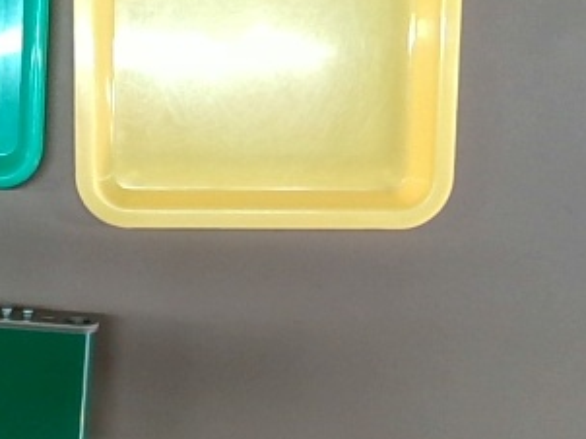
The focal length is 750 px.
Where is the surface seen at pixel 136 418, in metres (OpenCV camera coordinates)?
(-0.119, 0.151, 0.560)

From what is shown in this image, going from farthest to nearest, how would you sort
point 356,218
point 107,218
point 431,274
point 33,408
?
point 431,274
point 356,218
point 107,218
point 33,408

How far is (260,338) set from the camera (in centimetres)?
56.8

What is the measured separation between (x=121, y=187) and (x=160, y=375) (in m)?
0.145

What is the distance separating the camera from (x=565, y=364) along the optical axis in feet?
1.996

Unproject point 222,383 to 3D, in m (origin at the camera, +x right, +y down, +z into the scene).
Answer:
(-0.054, 0.124, 0.567)

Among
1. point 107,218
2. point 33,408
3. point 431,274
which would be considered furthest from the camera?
point 431,274

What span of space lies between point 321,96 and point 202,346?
0.205m

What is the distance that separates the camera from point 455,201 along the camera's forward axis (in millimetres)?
578

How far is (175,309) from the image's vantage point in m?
0.555

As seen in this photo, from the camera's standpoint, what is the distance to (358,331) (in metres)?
0.579

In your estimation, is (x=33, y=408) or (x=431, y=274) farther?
(x=431, y=274)

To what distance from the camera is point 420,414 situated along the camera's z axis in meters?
0.595

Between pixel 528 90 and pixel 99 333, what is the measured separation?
364mm

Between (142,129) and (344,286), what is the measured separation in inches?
7.47

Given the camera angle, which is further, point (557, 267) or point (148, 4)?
point (557, 267)

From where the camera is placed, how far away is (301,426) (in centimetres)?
58.1

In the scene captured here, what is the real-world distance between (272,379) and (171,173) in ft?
0.568

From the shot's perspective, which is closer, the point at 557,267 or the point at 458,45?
the point at 458,45

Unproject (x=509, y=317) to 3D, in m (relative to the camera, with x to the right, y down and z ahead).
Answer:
(0.161, 0.074, 0.596)

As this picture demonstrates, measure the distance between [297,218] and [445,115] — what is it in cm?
12.6

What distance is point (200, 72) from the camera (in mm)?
536

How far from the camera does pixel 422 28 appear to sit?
0.550 metres
